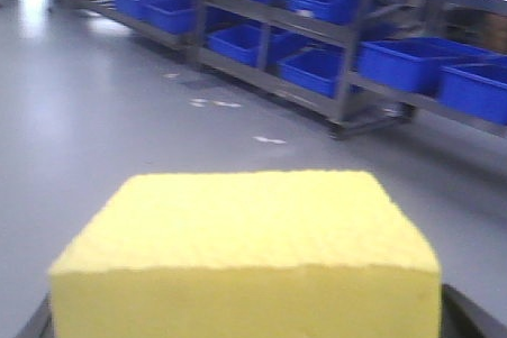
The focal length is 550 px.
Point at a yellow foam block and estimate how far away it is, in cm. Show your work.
Pixel: (246, 317)
Edge pixels: (53, 315), (440, 315)
Size in pixels = 440 - 53 = 387 px
Actual size ~ 5.7 cm
Depth = focal length * actual size / size in pixels = 550 * 5.7 / 387 = 8.1 cm
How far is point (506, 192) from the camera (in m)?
2.468
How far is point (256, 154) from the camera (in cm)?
255.9
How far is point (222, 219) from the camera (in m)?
0.090
